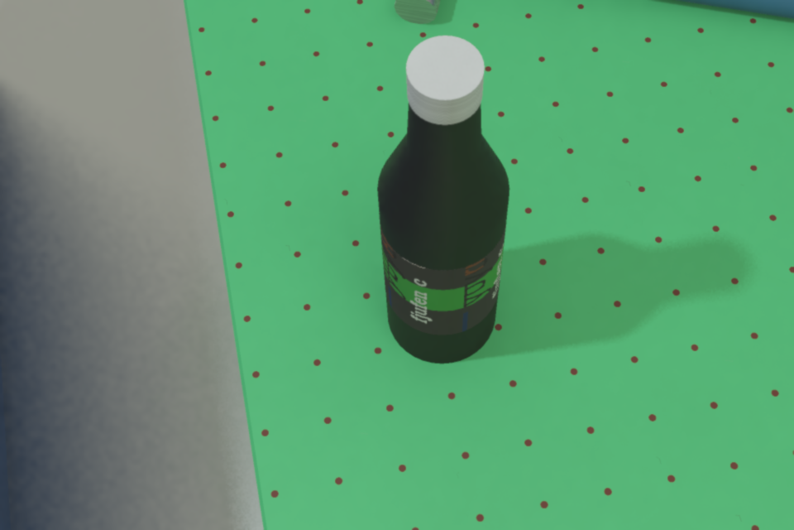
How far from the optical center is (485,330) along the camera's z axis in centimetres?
64.6

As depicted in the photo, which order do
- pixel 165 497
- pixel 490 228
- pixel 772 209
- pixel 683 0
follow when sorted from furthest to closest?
pixel 165 497, pixel 683 0, pixel 772 209, pixel 490 228

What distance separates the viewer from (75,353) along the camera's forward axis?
1347mm

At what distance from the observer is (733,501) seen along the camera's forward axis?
62.4 cm

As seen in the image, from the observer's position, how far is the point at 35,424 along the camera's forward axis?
131.1cm

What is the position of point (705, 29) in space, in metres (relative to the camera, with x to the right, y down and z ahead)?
(0.191, -0.146, 0.756)

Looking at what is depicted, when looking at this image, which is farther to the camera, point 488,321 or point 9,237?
point 9,237

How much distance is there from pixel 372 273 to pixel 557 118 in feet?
0.49

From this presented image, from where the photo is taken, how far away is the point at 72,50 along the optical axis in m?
1.53

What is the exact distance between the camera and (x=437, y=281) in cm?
56.9

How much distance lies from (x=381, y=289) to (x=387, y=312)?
0.083 feet

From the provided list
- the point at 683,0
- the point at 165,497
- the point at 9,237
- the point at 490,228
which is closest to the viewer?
the point at 490,228

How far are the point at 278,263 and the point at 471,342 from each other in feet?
0.41

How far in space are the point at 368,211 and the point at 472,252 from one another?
0.17 metres

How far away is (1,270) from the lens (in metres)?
1.40

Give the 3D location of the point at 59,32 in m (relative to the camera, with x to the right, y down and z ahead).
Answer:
(-0.427, -0.294, 1.543)

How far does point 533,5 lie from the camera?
768 millimetres

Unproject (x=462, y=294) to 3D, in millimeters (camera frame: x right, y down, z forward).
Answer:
(32, 14, 585)

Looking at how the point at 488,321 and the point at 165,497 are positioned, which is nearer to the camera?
the point at 488,321

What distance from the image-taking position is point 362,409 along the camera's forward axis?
0.65m

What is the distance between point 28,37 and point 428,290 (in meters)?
1.12

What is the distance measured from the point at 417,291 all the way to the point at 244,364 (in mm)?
129

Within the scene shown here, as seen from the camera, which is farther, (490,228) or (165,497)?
(165,497)
